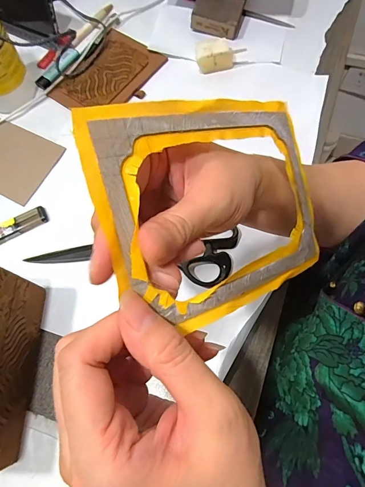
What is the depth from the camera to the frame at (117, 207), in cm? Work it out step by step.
Edges: (97, 215), (313, 217)
Physical size across the line of sight ≈ 11.7 cm
Size in the image = √((313 - 97)² + (217 - 215)²) = 216 px
Focal length ≈ 330 px
Distance = focal length × physical size / size in the image = 330 × 11.7 / 216 = 17.9 cm
